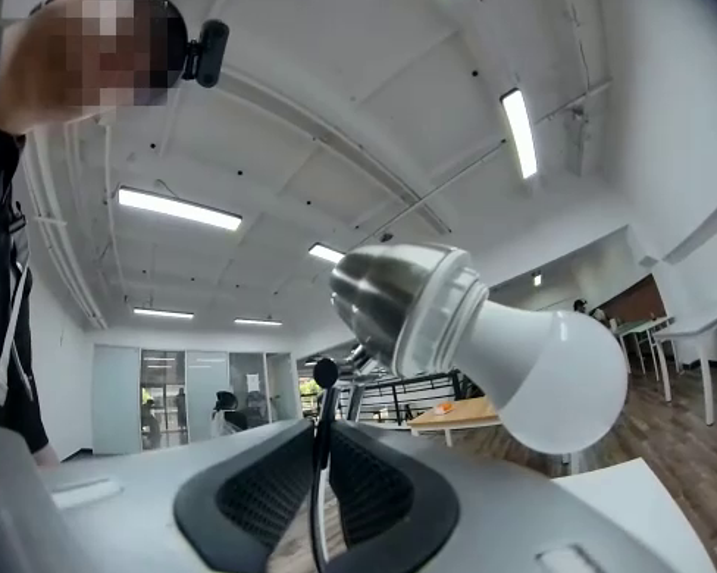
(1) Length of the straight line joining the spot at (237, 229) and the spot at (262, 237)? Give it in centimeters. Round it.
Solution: I'd say 46 cm.
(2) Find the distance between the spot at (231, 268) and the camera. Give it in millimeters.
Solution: About 4130 mm.
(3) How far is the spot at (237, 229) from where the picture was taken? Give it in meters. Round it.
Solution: It's roughly 3.22 m from the lens.
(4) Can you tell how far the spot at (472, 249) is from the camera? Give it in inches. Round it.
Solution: It's about 147 in away.
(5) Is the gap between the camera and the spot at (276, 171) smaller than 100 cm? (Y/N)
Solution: N
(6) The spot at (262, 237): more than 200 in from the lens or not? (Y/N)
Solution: N
